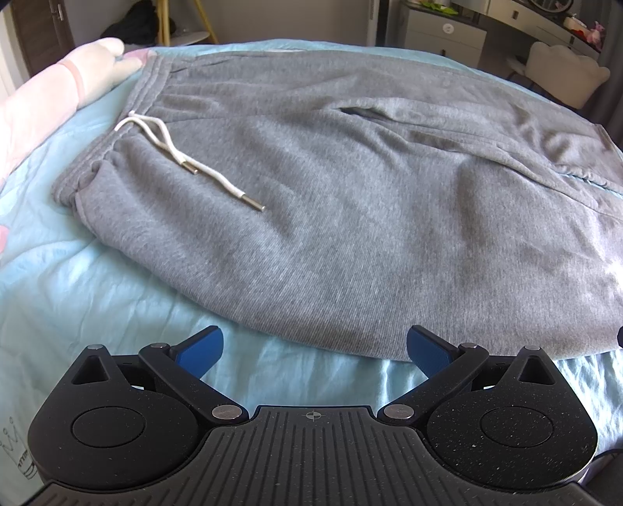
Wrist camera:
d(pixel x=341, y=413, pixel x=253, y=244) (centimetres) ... 15
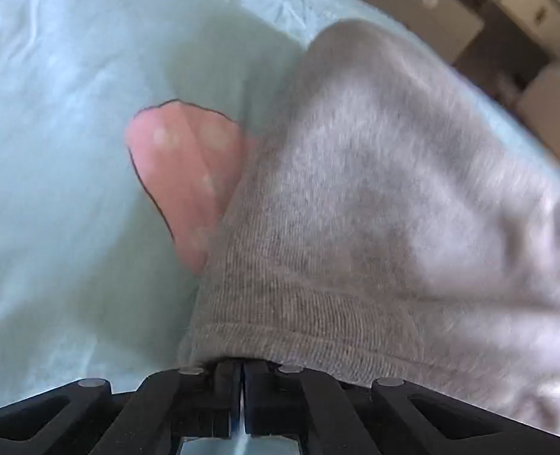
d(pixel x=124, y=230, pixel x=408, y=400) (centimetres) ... 13
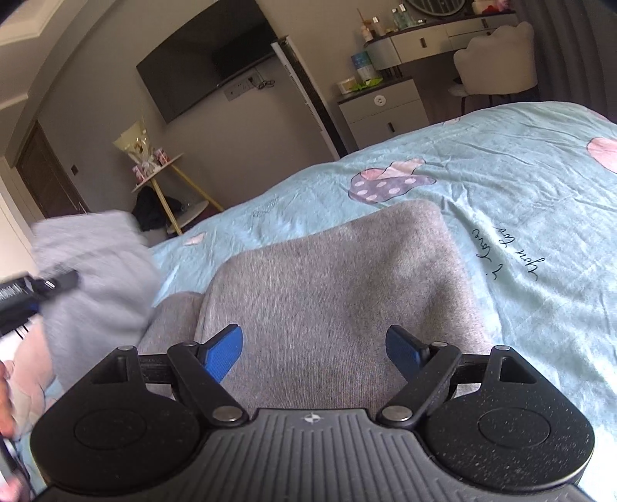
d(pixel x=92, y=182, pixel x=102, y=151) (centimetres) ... 38
